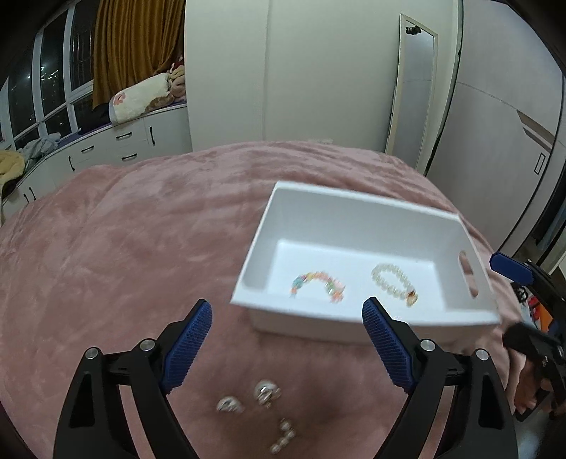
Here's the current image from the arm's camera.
white tray (x, y) = (353, 201)
pink bedspread (x, y) = (123, 247)
closer: point (214, 276) or point (247, 165) = Point (214, 276)
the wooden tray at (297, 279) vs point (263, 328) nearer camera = Not found
